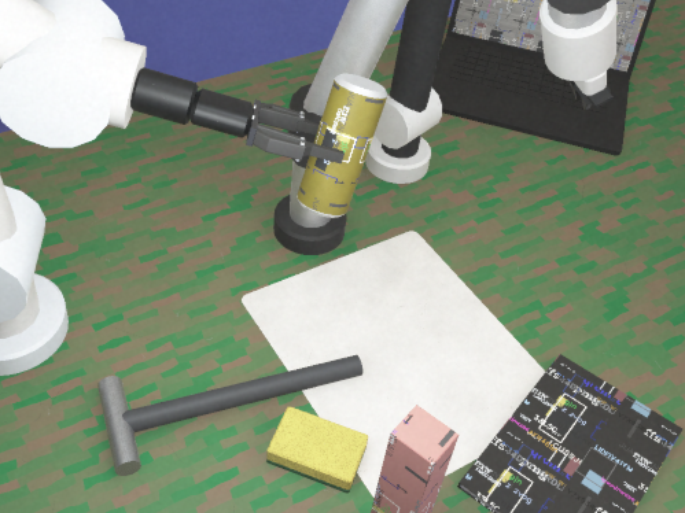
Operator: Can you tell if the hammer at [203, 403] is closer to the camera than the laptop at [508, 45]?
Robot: Yes
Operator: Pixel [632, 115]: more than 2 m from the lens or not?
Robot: No
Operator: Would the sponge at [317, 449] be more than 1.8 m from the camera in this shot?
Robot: No
